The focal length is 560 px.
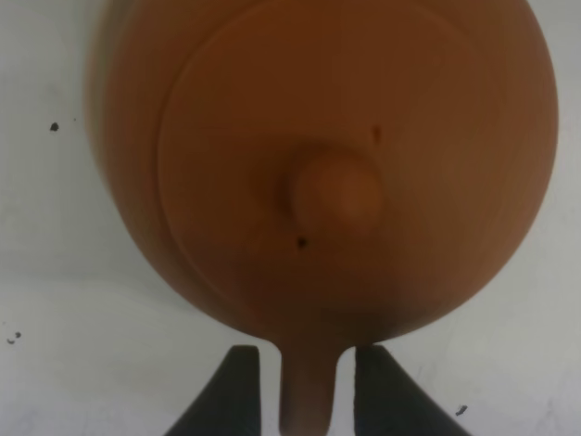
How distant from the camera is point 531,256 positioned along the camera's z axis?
0.587 ft

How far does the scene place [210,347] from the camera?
7.15 inches

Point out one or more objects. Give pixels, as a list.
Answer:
- teapot (347, 134)

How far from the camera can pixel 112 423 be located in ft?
0.626

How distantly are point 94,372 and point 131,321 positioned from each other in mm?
24

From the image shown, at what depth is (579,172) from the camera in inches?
6.53

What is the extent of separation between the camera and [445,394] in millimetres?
199

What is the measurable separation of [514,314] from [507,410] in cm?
3.9

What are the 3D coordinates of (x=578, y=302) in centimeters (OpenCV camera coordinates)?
(9.3, 2.7, 18.4)

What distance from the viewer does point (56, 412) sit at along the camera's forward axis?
7.39 inches

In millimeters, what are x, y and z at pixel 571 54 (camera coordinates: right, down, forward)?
(75, -44, 153)

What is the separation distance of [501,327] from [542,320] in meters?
0.013

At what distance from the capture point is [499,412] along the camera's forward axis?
0.201 metres

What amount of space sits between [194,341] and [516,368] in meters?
0.110

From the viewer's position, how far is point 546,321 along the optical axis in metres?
0.187
